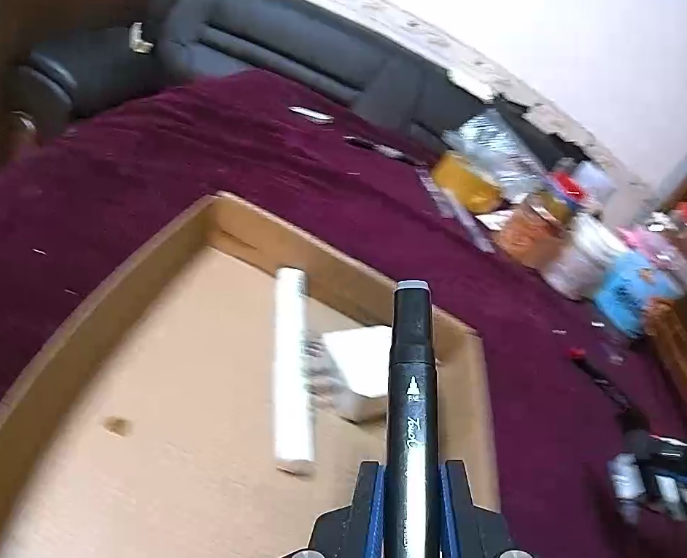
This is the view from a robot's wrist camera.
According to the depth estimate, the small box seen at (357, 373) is 234 mm from the camera.
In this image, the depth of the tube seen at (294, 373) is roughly 230 mm.
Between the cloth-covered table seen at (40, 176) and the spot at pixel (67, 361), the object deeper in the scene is the cloth-covered table seen at (40, 176).
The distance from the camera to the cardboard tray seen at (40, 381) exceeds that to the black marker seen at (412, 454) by 42 mm.
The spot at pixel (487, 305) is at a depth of 435 mm.
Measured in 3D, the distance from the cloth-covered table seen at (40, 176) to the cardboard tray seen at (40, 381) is 193 mm.
